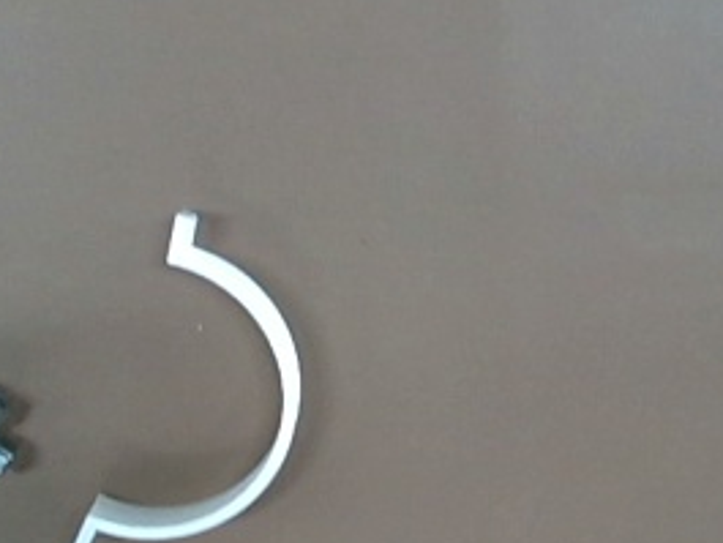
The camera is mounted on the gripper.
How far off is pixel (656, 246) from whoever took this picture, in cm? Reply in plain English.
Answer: Pixel (656, 246) appears at a camera distance of 55.9 cm.
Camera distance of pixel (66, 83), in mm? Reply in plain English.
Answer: Along the camera's viewing axis, pixel (66, 83) is 552 mm out.
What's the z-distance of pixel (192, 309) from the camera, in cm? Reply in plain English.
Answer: The distance between the lens and pixel (192, 309) is 57.0 cm.
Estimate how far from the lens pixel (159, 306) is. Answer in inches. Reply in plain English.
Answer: The camera is separated from pixel (159, 306) by 22.5 in.
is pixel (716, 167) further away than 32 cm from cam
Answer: Yep
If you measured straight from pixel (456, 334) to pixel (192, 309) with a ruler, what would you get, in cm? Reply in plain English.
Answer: A string stretched from pixel (456, 334) to pixel (192, 309) would measure 14.3 cm.
